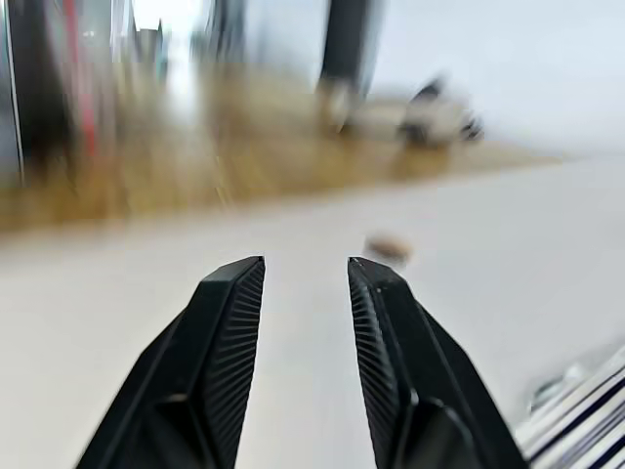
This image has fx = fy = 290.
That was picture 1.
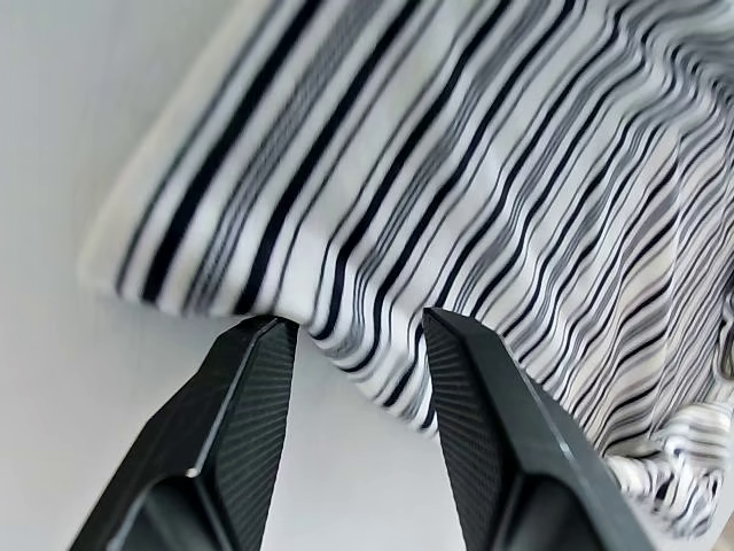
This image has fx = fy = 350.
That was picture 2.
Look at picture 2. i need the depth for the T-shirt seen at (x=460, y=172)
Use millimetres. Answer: Roughly 105 mm from the viewpoint.
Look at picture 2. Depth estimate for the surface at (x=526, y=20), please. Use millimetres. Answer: It's roughly 97 mm from the lens.
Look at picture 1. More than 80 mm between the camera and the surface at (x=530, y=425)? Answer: Yep.
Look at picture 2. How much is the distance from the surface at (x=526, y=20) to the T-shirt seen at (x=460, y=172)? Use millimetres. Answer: Roughly 44 mm in a straight line.
